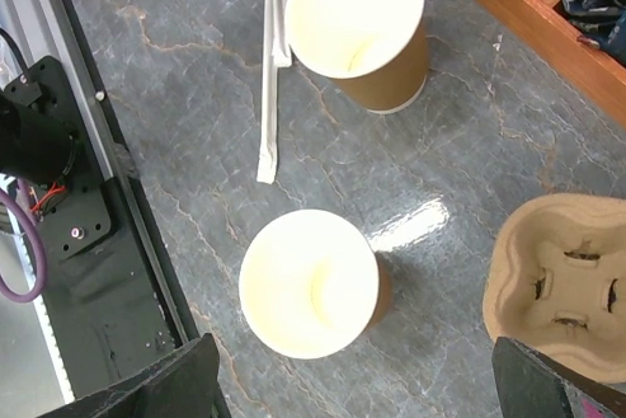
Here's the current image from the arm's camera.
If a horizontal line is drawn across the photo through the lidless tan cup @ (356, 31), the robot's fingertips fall below it.
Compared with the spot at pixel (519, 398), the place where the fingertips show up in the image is higher.
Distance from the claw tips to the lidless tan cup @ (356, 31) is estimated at 30 centimetres.
